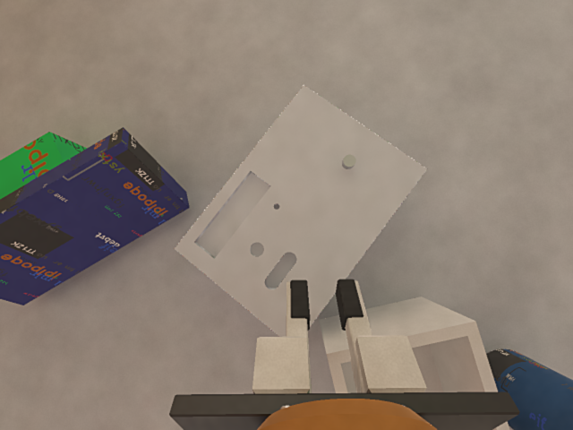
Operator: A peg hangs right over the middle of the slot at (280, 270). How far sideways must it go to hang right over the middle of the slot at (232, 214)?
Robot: ~5.7 centimetres
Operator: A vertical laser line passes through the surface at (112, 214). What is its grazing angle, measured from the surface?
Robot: ~35°
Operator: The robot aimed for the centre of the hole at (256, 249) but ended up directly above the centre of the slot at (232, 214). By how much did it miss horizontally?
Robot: ~3.4 centimetres
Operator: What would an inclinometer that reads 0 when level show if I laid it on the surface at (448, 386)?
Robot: ~90°
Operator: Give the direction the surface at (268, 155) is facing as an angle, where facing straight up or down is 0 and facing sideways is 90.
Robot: ~0°
